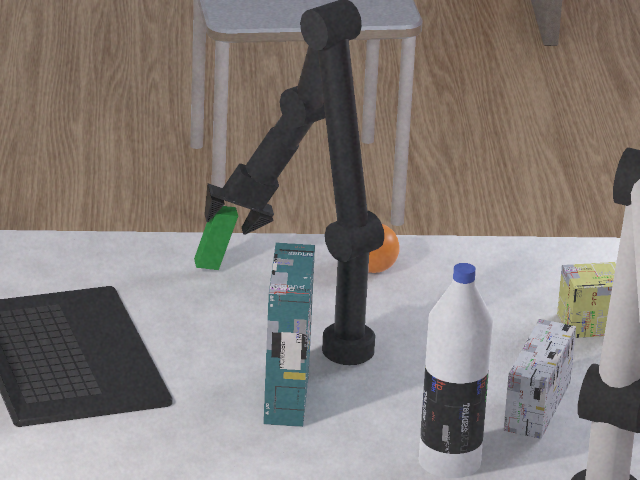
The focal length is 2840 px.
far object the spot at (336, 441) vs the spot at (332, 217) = the spot at (332, 217)
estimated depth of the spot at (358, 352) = 4.20 m
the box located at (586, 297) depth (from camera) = 4.28 m
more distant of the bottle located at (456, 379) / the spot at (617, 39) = the spot at (617, 39)
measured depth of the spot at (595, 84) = 6.59 m
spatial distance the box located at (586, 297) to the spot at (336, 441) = 0.49 m
